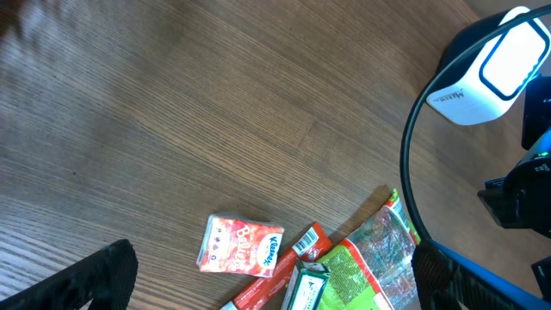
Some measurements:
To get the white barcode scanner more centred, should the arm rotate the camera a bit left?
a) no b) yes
a
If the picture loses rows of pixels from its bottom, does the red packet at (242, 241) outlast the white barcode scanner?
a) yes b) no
b
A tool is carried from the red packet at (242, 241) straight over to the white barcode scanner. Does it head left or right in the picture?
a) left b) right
b
